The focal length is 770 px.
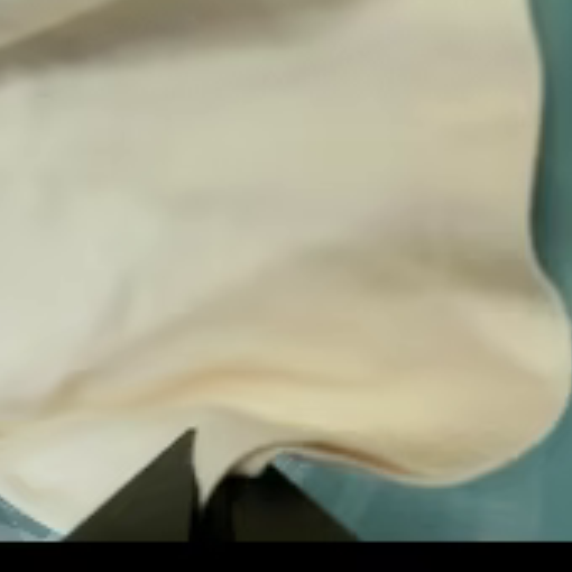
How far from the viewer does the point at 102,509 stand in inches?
5.48

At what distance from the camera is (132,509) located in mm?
139

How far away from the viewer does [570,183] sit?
0.509 ft

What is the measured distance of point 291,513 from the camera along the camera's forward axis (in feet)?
0.467

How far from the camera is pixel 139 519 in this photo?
0.135 meters

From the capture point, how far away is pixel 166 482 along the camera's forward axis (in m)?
0.155

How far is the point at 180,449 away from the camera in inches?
6.96

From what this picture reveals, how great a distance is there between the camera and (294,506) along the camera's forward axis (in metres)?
0.145
